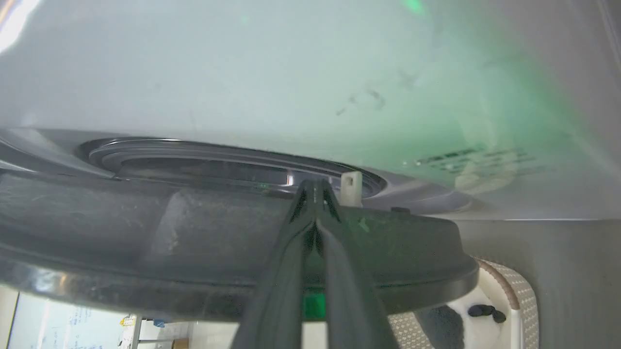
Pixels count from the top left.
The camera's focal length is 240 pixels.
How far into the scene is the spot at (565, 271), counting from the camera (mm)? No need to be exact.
368 mm.
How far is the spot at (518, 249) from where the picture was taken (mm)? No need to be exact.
420 mm.
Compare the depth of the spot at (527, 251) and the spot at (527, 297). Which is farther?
The spot at (527, 251).
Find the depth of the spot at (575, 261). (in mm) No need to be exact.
361 mm.
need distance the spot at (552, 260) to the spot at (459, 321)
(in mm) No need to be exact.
190 mm.
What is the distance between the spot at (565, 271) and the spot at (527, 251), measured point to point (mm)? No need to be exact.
58 mm.
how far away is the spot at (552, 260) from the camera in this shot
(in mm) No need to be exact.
385 mm.
